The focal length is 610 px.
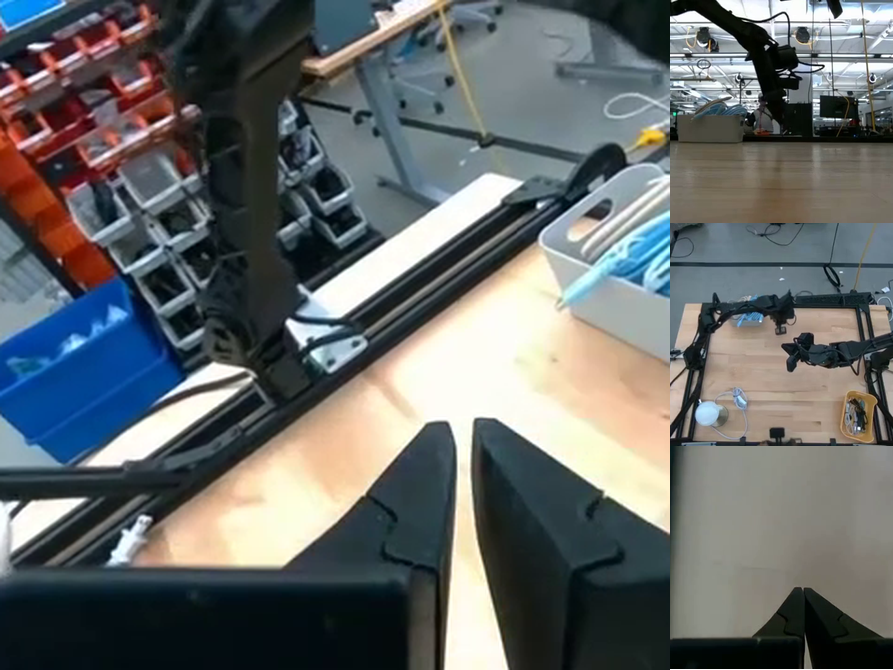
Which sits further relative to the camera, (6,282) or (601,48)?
(601,48)

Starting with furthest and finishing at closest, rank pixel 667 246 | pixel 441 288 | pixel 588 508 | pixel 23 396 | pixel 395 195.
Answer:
pixel 395 195, pixel 23 396, pixel 441 288, pixel 667 246, pixel 588 508

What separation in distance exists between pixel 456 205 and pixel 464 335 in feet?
0.823

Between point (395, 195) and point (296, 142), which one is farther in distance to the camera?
point (395, 195)

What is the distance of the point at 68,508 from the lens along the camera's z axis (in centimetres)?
63.4

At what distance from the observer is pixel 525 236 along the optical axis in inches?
25.29

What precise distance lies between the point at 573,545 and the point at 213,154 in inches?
14.57

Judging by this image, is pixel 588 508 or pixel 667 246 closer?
pixel 588 508

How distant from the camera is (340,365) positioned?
603 mm

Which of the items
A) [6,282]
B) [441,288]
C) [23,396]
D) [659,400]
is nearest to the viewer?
[659,400]

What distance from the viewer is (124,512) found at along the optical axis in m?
0.584

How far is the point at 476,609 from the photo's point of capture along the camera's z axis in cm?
37.9

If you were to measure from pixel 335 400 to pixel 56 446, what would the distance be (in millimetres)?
1894

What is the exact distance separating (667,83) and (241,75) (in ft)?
9.494

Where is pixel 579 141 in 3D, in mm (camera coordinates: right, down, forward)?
(1074, -852, 2533)

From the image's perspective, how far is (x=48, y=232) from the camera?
2442 millimetres

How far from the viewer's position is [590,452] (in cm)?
42.3

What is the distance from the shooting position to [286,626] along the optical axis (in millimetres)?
35

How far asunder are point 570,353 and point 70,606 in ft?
1.697

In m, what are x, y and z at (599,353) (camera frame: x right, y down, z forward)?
(0.225, 0.016, 0.488)

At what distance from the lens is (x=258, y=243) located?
462mm

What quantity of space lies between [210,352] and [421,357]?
200 mm

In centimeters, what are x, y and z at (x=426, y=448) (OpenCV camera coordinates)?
(1.4, 1.7, 8.7)
